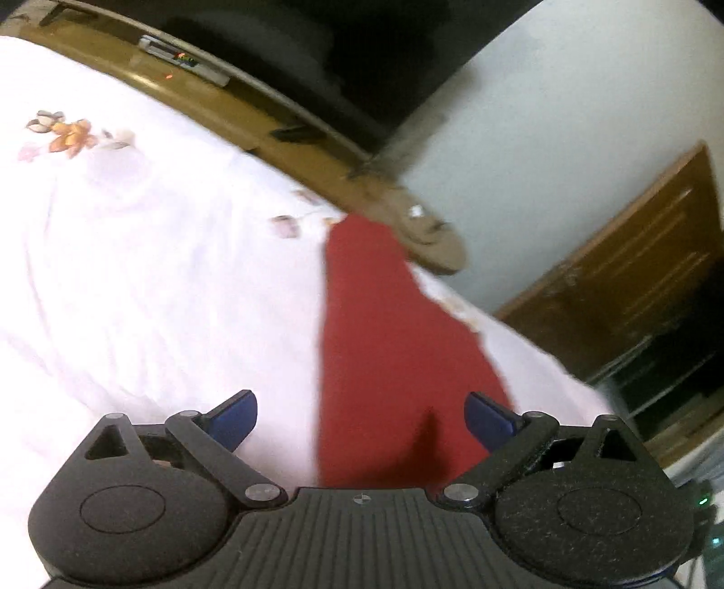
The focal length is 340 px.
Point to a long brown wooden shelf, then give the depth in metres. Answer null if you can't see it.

(254, 118), 0.624 m

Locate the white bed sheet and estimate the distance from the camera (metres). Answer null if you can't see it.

(136, 272), 0.158 m

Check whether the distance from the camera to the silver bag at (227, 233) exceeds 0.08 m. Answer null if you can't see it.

null

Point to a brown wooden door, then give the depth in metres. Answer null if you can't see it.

(634, 281), 1.303 m

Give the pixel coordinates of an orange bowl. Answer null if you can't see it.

null

